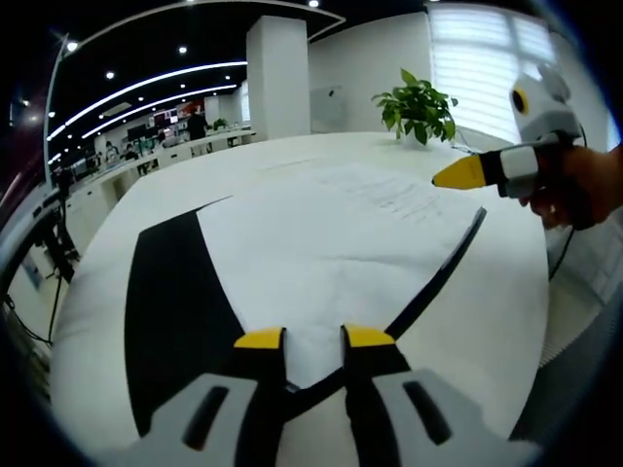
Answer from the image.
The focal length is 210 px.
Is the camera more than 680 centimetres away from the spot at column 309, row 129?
No

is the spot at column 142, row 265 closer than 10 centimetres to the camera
No

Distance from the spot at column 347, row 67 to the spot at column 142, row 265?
Somewhere around 368 centimetres.

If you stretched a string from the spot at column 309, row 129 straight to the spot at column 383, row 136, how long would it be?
About 209 centimetres apart.

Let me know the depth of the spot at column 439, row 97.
The depth is 63 centimetres.

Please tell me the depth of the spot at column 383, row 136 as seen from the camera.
It's roughly 112 centimetres from the lens.

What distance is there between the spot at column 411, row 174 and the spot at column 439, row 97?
63 centimetres or so.

